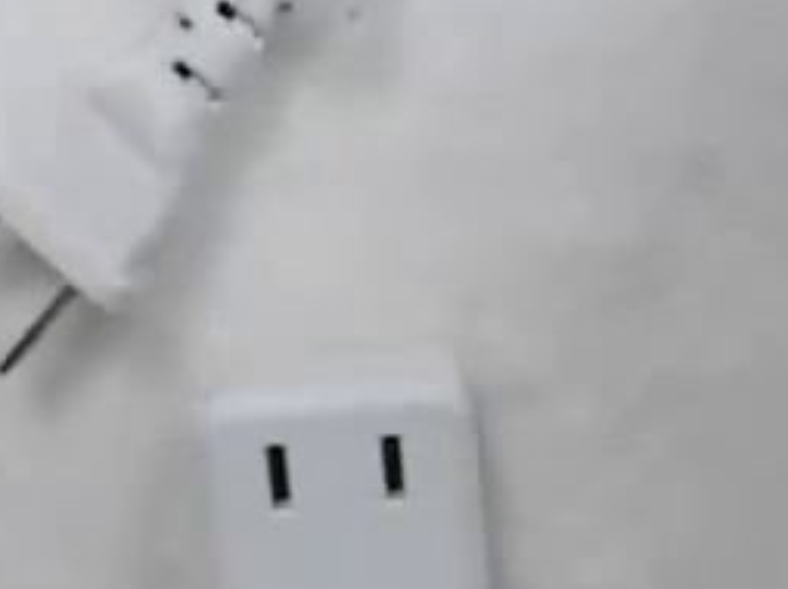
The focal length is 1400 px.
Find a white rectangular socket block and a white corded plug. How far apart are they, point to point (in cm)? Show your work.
White rectangular socket block: pixel (345, 485), depth ≈ 16.2 cm
White corded plug: pixel (85, 181), depth ≈ 15.3 cm
Offset across the image ≈ 4.4 cm
Depth offset = 16.2 - 15.3 = 0.9 cm
Total distance = √(offset across the image² + depth offset²) = √(4.4² + 0.9²) = 4.5 cm
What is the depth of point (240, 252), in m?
0.163
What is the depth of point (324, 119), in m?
0.157
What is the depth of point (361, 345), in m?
0.164
